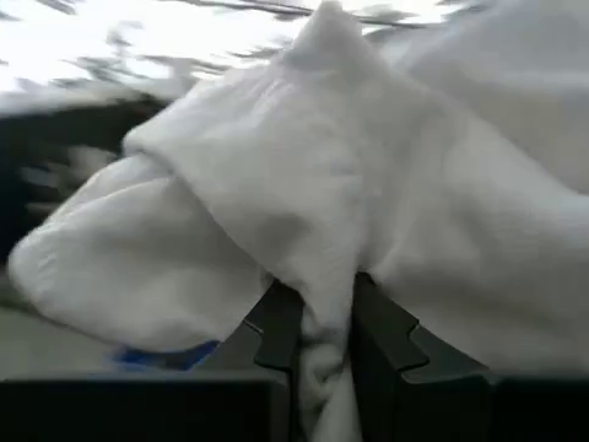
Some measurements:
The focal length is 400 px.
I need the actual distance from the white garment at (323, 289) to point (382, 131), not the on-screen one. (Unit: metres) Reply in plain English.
Between the white garment at (323, 289) and point (382, 131), the distance is 0.059 metres.

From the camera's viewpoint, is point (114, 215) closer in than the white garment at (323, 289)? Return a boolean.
False

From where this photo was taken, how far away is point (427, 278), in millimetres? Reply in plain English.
Looking through the camera, point (427, 278) is about 109 millimetres away.

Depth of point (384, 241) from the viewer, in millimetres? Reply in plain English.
Point (384, 241) is at a depth of 110 millimetres.

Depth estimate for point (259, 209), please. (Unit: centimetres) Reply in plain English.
In this image, the depth of point (259, 209) is roughly 9.3 centimetres.

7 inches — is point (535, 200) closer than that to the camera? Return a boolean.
True

